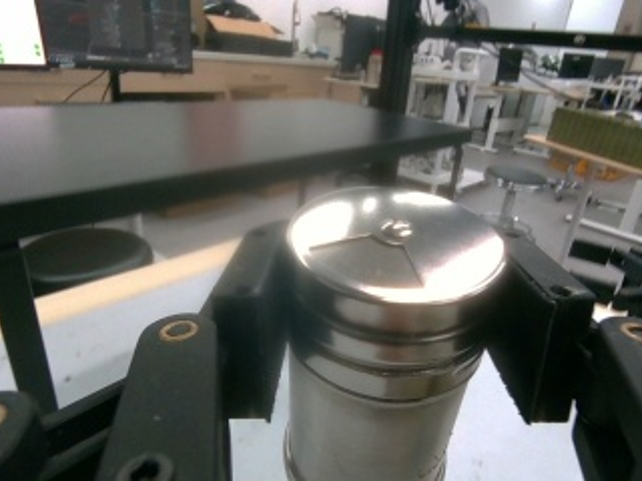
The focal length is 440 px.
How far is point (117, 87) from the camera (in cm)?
171.0
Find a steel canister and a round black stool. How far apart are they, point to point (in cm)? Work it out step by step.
Steel canister: at (398, 255), depth ≈ 7.7 cm
Round black stool: at (75, 255), depth ≈ 102.8 cm
Gap in the image plane ≈ 63.5 cm
Depth gap = 102.8 - 7.7 = 95.1 cm
Straight-line distance = √(gap in the image plane² + depth gap²) = √(63.5² + 95.1²) = 114.4 cm
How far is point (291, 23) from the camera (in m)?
3.36
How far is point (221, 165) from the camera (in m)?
0.21
